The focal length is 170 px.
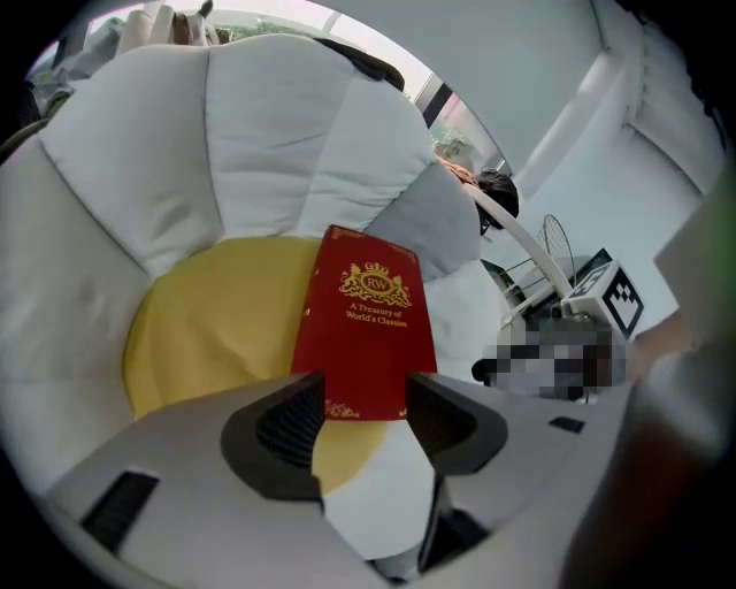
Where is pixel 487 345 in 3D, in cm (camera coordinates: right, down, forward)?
(24.3, 11.1, 31.1)

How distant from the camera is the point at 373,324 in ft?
0.69

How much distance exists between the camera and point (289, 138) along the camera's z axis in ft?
0.66

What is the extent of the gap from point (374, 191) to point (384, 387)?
32.0 cm

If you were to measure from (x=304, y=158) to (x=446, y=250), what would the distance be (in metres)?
0.33

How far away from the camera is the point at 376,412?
158 mm

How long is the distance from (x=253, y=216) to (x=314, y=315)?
20.2 cm

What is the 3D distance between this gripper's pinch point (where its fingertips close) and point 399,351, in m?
0.10

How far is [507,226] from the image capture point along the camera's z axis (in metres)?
0.35

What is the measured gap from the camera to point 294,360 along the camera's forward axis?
161mm

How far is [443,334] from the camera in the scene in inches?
12.02

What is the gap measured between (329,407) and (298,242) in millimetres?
264

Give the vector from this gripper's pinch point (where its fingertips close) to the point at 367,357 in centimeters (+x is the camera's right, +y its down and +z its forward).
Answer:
(-0.9, 1.9, 7.8)

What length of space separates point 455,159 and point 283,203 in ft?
4.55

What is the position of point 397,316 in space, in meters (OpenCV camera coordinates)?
(0.039, 0.033, 0.231)

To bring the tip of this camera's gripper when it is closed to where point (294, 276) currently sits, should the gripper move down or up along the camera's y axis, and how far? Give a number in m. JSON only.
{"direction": "up", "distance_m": 0.076}

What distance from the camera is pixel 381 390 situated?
0.17m

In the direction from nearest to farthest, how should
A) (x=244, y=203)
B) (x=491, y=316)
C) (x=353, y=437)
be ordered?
(x=353, y=437)
(x=244, y=203)
(x=491, y=316)

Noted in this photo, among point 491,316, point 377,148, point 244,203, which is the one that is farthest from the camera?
point 491,316

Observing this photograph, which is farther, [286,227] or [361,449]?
[286,227]

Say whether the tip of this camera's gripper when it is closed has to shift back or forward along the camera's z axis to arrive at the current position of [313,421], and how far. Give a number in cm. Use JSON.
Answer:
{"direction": "back", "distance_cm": 2.5}

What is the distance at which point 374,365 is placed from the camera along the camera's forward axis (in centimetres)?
18.5

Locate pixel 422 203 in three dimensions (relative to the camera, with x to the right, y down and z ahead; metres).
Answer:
(0.113, -0.186, 0.333)

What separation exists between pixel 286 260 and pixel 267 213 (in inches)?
3.60

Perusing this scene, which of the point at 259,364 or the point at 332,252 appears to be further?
the point at 332,252

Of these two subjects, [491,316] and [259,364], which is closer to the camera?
[259,364]

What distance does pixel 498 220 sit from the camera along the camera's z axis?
0.37m
